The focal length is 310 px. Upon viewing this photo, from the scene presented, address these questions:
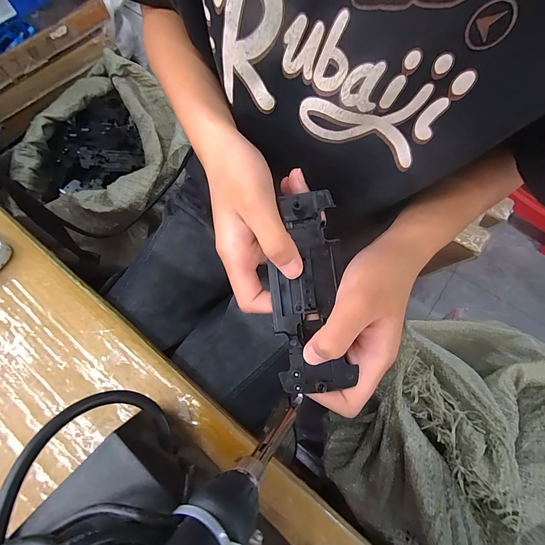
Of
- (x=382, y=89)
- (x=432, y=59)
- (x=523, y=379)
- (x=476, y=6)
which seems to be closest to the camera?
(x=476, y=6)

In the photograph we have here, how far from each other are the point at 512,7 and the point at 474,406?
1.221ft

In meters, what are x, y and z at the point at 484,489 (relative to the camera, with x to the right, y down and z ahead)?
(0.219, 0.226, 0.313)

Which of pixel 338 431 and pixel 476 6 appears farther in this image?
pixel 338 431

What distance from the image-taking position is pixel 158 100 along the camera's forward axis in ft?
2.30

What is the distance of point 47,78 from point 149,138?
0.39m

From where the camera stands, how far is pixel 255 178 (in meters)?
0.19

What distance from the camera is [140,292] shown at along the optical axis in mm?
365

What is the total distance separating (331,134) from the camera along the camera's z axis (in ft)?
0.78

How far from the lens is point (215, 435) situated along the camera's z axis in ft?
0.56

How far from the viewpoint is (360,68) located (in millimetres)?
194

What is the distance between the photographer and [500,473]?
31.1 centimetres

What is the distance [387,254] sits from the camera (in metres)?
0.19

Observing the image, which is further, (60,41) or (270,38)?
(60,41)

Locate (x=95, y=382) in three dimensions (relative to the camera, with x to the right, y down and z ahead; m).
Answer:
(-0.104, 0.065, 0.182)

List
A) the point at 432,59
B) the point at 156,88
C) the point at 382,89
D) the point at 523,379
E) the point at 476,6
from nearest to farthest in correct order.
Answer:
the point at 476,6 < the point at 432,59 < the point at 382,89 < the point at 523,379 < the point at 156,88

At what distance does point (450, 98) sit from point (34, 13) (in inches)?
39.29

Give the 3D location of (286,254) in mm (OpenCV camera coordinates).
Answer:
(8, -11, 191)

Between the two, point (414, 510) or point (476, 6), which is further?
point (414, 510)

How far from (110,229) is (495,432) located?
2.106ft

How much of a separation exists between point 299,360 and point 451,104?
17.8 centimetres

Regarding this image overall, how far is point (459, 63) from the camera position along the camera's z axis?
17.2 centimetres

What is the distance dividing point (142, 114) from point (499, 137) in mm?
663
